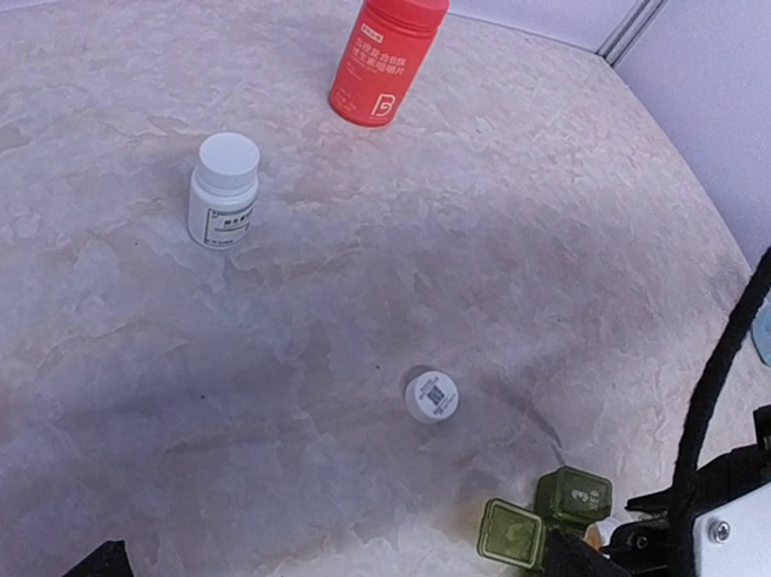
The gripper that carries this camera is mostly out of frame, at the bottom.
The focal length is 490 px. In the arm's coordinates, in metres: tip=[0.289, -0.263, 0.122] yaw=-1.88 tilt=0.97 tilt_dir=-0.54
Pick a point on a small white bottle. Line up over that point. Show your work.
Small white bottle: pixel (226, 172)
Where the gripper would land: (257, 565)
Gap right in the image: about -0.031 m
Gap up in the image: about 0.158 m
Image right, in the arm's axes = (cos(yaw), sin(yaw)) = (cos(-1.88), sin(-1.88)) = (-0.304, -0.953)
Image up, in the arm's axes = (-sin(yaw), cos(yaw)) = (0.953, -0.304)
Move = gap right * image right + gap up * image up = -0.031 * (-0.304, -0.953) + 0.158 * (0.953, -0.304) = (0.160, -0.018) m
Target = tip + move = (0.289, -0.263) + (0.160, -0.018) = (0.449, -0.281) m
Length of the move = sqrt(0.160^2 + (-0.018)^2) = 0.161 m
Lined up before moving (within 0.02 m)? 0.161 >= 0.02, so no
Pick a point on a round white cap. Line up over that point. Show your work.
Round white cap: pixel (430, 394)
Where the gripper would land: (257, 565)
Gap right in the image: about 0.083 m
Gap up in the image: about 0.081 m
Image right, in the arm's axes = (cos(yaw), sin(yaw)) = (cos(-1.88), sin(-1.88)) = (-0.304, -0.953)
Image up, in the arm's axes = (-sin(yaw), cos(yaw)) = (0.953, -0.304)
Move = gap right * image right + gap up * image up = 0.083 * (-0.304, -0.953) + 0.081 * (0.953, -0.304) = (0.052, -0.104) m
Target = tip + move = (0.289, -0.263) + (0.052, -0.104) = (0.341, -0.367) m
Length of the move = sqrt(0.052^2 + (-0.104)^2) = 0.116 m
Lined up before moving (within 0.02 m)? 0.116 >= 0.02, so no
